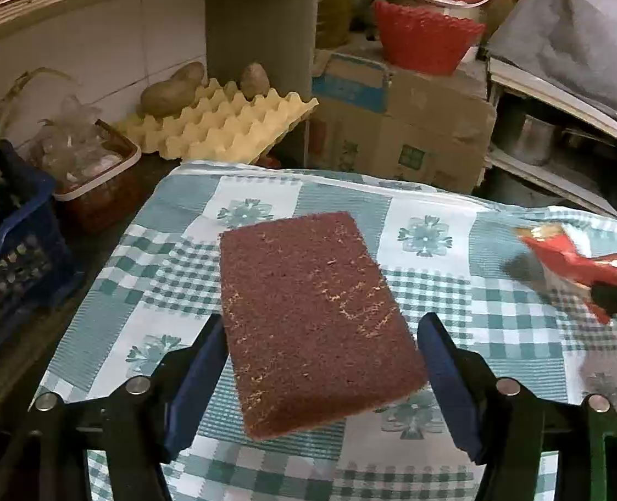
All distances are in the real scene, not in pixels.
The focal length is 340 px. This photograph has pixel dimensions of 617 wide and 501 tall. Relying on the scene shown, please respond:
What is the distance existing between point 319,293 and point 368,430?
10.5 centimetres

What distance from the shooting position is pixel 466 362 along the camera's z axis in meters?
0.080

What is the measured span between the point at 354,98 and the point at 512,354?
1.773 feet

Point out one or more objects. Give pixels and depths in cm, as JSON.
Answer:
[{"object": "red basket", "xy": [101, 181], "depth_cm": 32.7}, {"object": "green checked tablecloth", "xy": [266, 489], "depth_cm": 14.6}, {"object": "wrapper", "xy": [574, 263], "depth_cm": 18.7}, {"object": "red bowl", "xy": [424, 35], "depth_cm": 51.0}]

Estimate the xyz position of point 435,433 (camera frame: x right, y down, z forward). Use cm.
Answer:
(7.3, 10.8, 16.8)

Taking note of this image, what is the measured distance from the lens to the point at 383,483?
148 millimetres

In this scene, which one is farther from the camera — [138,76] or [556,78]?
[556,78]

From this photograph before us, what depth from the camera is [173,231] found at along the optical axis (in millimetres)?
275

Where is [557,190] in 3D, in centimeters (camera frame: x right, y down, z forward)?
(58.7, -13.6, 63.6)

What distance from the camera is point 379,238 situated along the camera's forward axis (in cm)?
27.8

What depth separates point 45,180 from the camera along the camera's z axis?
0.252m

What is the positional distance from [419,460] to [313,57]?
0.643 m

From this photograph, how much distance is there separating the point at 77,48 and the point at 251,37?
1.142ft

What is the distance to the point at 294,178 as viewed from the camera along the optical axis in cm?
31.4

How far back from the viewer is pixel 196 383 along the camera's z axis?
8.2 centimetres

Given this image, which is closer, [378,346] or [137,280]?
[378,346]

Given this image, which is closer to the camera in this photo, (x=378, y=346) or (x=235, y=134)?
(x=378, y=346)

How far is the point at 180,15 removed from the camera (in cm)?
53.2
